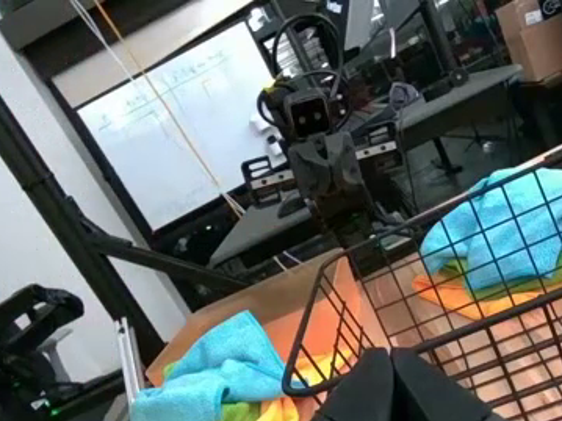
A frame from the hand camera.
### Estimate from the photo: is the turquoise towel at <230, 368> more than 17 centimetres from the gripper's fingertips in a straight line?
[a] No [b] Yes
b

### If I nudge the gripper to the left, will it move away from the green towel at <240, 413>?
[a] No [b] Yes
a

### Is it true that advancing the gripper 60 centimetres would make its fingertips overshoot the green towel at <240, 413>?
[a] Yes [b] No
a

